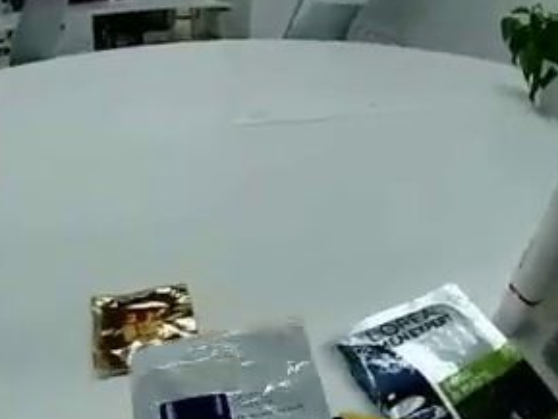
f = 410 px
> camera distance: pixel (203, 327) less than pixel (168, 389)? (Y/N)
N
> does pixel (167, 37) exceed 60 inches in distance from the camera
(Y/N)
Y
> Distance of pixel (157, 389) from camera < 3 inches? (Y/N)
N
